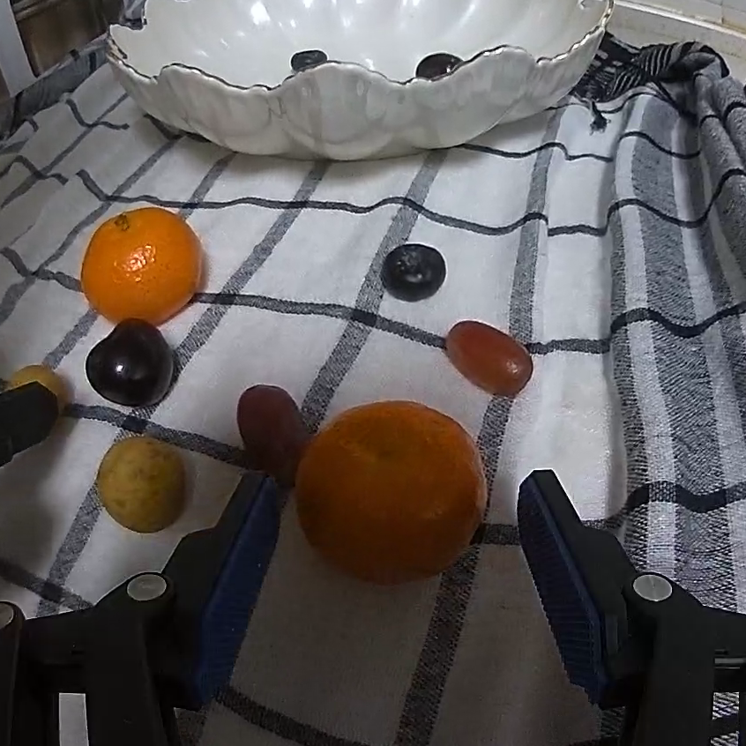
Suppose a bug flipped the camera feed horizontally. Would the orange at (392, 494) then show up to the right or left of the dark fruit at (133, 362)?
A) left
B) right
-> A
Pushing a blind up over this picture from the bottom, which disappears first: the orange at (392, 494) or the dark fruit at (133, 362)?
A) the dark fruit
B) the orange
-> B
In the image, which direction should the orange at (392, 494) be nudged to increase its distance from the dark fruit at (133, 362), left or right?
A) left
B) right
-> B
